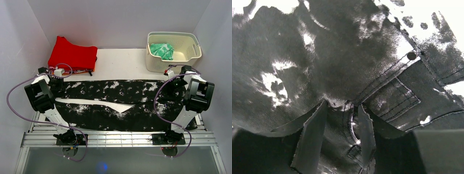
(1) what's the gap in depth from the surface at 286,126 to the surface at 305,40
I need it in cm. A rough figure will do.
Solution: 4
(2) Now find how far the surface at 251,64 is from the round metal rivet at 411,55. I need it in cm. A rough figure will do.
Solution: 15
(3) How far off is the surface at 245,80 from the surface at 375,61? I need it in cm. A rough figure will do.
Solution: 13
(4) What's the distance between the surface at 458,106 and the surface at 284,4? I need it in cm. A rough figure will do.
Solution: 17
